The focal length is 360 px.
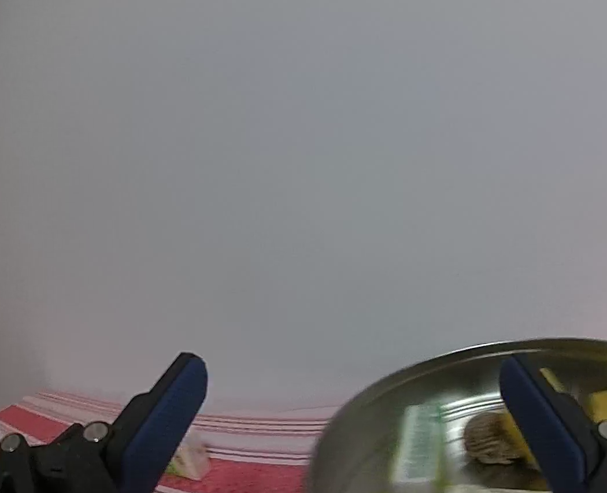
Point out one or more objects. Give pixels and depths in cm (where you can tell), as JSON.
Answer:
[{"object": "round metal tin", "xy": [362, 444]}, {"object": "small box", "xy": [188, 461], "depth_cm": 26.8}, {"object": "green-and-white carton", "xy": [419, 467]}]

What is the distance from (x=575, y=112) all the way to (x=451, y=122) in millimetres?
140

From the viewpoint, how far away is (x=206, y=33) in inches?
12.56

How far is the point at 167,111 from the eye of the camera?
34.8 cm

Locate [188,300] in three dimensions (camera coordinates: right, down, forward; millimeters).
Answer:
(-136, 62, 400)

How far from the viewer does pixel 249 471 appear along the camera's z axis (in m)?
0.272

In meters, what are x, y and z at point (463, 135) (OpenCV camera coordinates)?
(0.146, -0.105, 0.297)

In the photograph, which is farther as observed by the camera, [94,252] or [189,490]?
[94,252]

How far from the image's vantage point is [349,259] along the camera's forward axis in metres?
0.348

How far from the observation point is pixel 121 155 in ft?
1.227

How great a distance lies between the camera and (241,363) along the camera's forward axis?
41.0 centimetres

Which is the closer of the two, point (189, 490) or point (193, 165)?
point (189, 490)

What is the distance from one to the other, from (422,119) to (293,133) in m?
0.122

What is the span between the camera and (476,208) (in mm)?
311

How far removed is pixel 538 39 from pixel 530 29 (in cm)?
1.3

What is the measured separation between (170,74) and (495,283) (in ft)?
1.344

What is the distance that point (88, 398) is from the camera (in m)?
0.475
